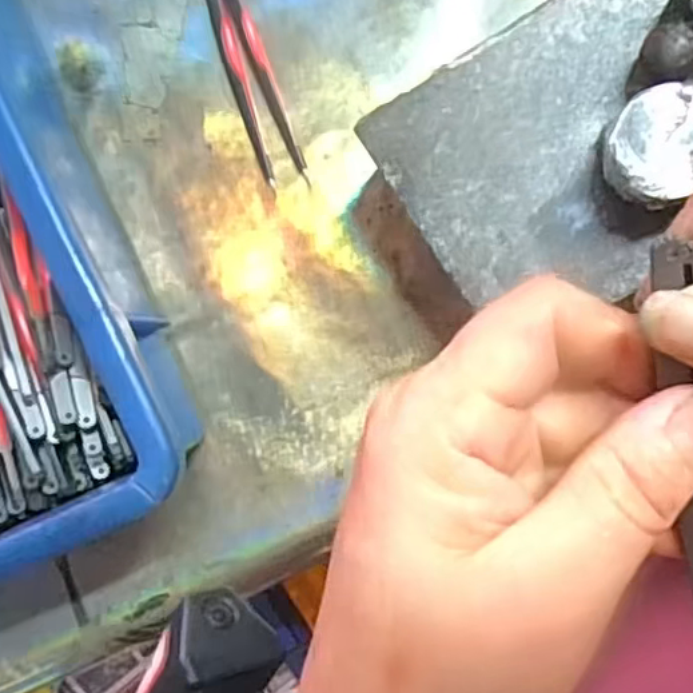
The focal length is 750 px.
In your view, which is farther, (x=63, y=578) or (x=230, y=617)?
(x=63, y=578)

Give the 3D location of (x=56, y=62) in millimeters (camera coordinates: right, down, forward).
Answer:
(-129, -127, 339)

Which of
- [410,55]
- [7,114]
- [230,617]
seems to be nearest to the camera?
[230,617]

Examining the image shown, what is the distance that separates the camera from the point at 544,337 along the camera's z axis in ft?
0.502

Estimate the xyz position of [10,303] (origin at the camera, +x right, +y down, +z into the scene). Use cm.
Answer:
(-12.8, -1.7, 29.5)

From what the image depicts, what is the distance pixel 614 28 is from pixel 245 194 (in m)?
0.166

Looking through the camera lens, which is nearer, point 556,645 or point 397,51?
point 556,645

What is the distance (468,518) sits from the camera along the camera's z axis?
0.488 ft

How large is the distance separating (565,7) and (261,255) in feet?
0.522

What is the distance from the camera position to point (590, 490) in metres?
0.148

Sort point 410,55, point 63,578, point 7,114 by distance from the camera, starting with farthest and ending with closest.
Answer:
point 63,578, point 410,55, point 7,114

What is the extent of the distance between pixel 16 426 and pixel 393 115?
0.182 m

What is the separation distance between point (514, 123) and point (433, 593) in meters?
0.162

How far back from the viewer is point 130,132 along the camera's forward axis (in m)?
0.336

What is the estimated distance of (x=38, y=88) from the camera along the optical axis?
0.336m

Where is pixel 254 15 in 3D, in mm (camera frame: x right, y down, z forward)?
(-39, -142, 318)

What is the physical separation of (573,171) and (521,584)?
0.486 ft

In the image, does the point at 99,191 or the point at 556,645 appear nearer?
the point at 556,645

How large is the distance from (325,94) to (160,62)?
0.076m

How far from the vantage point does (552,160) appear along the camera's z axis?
0.242 metres

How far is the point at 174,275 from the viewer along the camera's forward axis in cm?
33.6

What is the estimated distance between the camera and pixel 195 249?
334 mm

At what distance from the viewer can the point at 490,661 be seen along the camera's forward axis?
0.470ft
